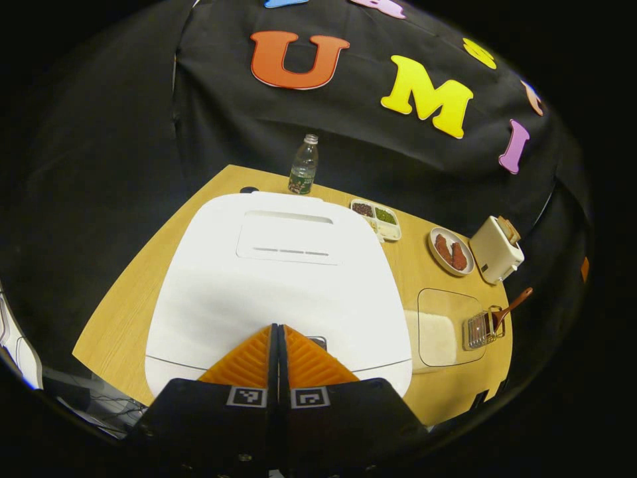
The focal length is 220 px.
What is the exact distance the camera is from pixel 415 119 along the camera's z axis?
559mm

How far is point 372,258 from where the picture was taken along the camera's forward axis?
217 millimetres

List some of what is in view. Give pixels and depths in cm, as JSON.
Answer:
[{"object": "light wooden table", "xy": [127, 312], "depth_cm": 21.6}]

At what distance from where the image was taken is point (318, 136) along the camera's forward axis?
0.624 meters

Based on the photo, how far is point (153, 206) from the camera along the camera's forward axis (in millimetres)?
609

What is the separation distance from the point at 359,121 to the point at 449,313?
2.167ft

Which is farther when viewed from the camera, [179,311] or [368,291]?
[368,291]

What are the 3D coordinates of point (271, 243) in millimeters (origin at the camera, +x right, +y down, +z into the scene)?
(-45, 5, 201)

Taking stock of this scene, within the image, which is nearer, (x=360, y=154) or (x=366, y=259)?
(x=366, y=259)

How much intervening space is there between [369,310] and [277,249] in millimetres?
106

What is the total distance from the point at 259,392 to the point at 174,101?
0.865 m

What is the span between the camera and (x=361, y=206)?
0.596 m

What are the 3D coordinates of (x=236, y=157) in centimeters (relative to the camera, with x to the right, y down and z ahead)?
(-28.3, -33.5, 66.7)

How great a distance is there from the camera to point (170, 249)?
13.06 inches

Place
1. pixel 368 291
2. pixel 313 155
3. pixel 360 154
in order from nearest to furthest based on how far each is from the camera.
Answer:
1. pixel 368 291
2. pixel 313 155
3. pixel 360 154

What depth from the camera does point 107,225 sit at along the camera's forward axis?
428 mm

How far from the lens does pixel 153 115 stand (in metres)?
0.414

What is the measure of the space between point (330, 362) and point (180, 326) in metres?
0.110
